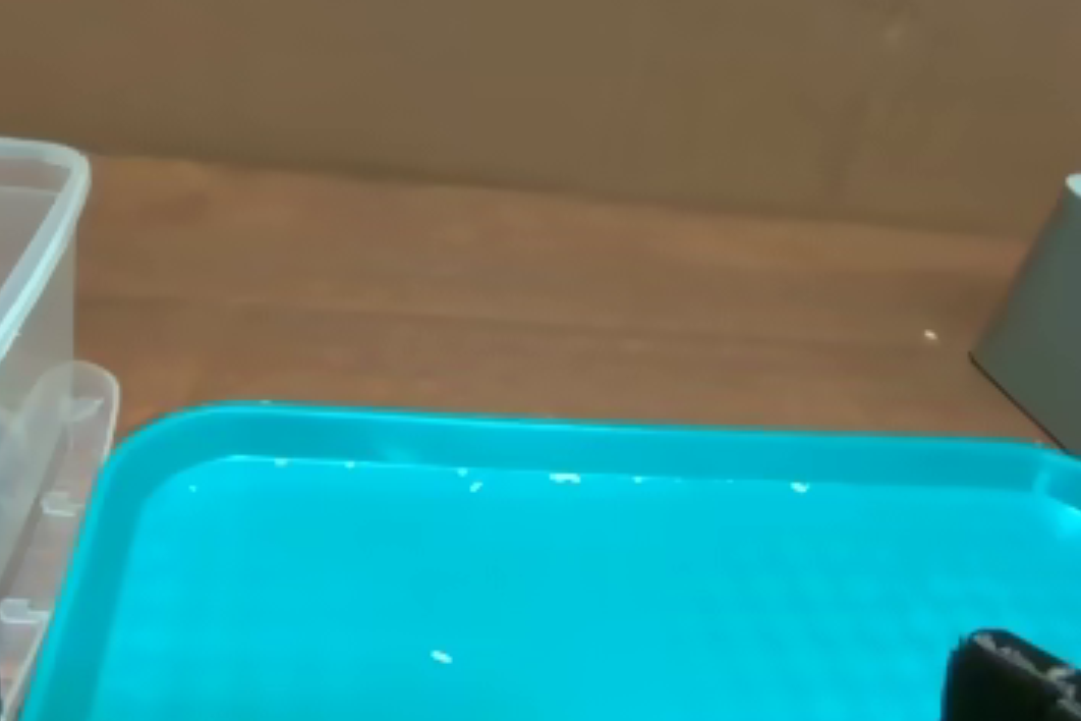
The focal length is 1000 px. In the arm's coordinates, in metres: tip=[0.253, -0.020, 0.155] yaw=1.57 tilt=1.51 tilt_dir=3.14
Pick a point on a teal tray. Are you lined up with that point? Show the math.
Teal tray: pixel (480, 640)
Going straight down, the gripper lands: below the image
Error right in the image ≈ 0.028 m
Error up in the image ≈ 0.153 m
Image right, in the arm's axes = (cos(yaw), sin(yaw)) = (cos(1.57), sin(1.57)) = (0.001, 1.000)
Image up, in the arm's axes = (-sin(yaw), cos(yaw)) = (-1.000, 0.001)
Move = error right × image right + error up × image up = 0.028 × (0.001, 1.000) + 0.153 × (-1.000, 0.001) = (-0.153, 0.028) m
Goal = tip + move = (0.253, -0.020) + (-0.153, 0.028) = (0.100, 0.008) m
Length of the move = √((-0.153)² + 0.028²) = 0.156 m
Lined up (within 0.02 m)? 0.156 ≥ 0.02, so no
